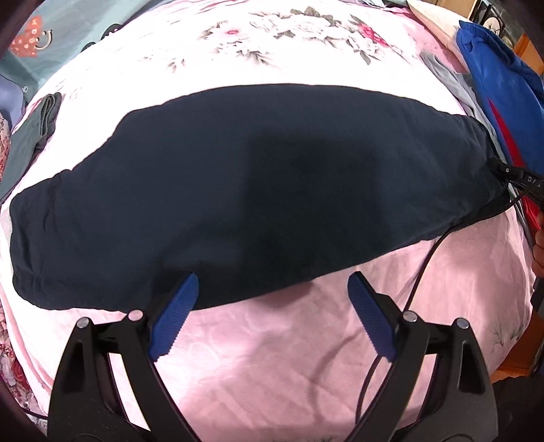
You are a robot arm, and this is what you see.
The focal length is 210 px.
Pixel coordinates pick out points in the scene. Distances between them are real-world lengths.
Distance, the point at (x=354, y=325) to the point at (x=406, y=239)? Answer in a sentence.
Taking depth into account, the point at (x=354, y=325) and the point at (x=406, y=239) are 3 inches apart.
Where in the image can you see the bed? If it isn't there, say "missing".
(x=272, y=357)
